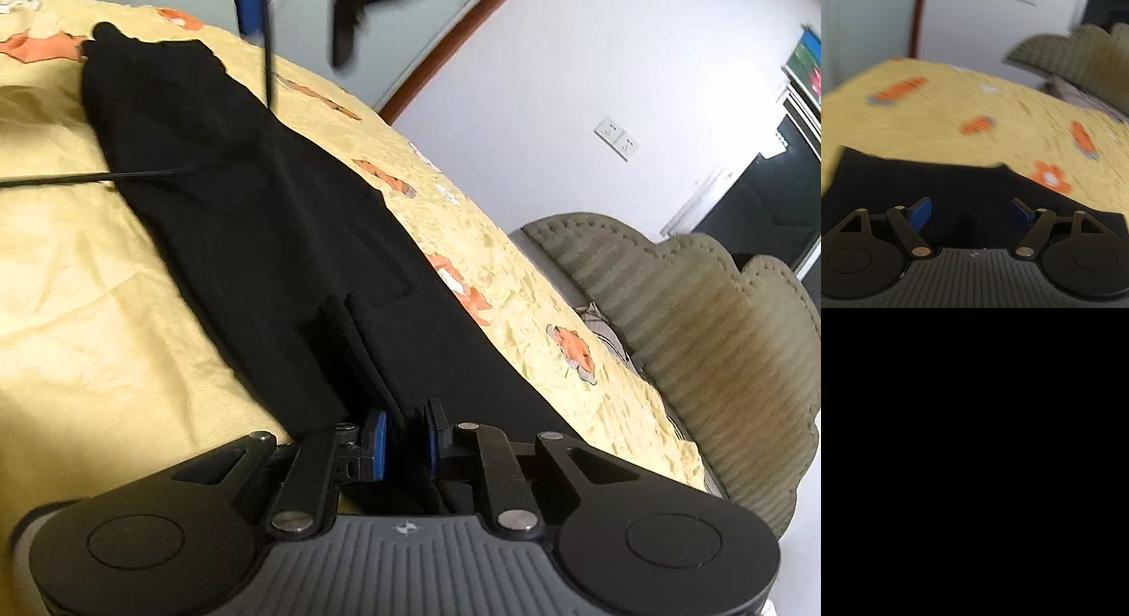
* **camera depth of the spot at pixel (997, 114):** 46.3 centimeters
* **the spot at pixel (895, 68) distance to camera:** 57.2 centimeters
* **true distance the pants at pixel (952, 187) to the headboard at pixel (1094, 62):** 142.5 centimeters
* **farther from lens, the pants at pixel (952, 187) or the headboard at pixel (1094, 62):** The headboard
